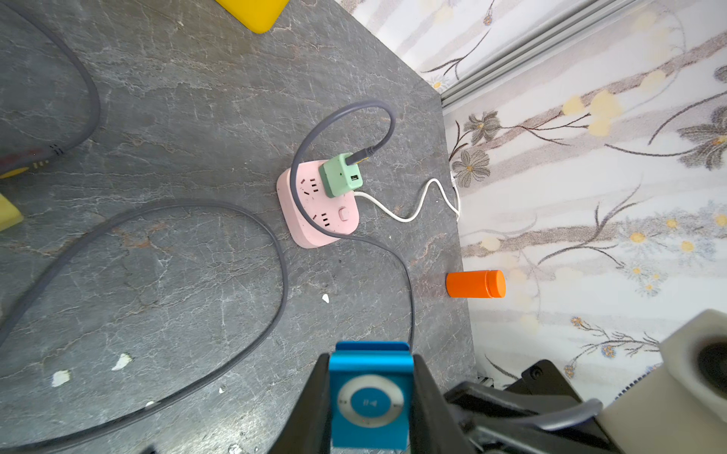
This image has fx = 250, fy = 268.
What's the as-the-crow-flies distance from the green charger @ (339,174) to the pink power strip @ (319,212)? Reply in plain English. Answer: A straight line from the green charger @ (339,174) to the pink power strip @ (319,212) would be 50mm long.
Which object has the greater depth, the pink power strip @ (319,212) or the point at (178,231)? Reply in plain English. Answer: In terms of distance to the camera, between the pink power strip @ (319,212) and the point at (178,231) the larger belongs to the pink power strip @ (319,212).
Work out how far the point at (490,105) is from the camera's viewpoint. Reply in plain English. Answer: Looking through the camera, the point at (490,105) is about 703mm away.
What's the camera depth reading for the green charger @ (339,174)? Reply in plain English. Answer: The depth of the green charger @ (339,174) is 297mm.
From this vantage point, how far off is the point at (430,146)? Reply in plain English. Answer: The camera's distance to the point at (430,146) comes out to 628mm.
